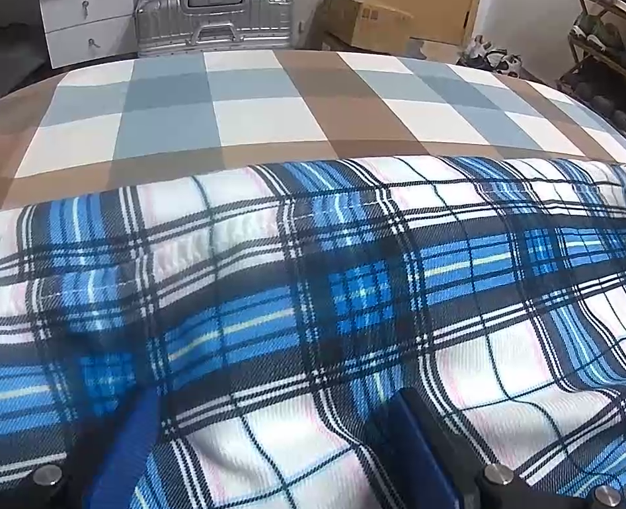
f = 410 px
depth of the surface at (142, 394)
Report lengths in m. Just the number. 0.099
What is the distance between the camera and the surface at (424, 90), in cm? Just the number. 32.8
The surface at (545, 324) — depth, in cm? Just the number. 14.8
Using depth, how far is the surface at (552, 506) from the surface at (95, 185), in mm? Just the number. 231
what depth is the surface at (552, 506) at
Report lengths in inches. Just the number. 2.5
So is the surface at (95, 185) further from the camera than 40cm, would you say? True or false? false
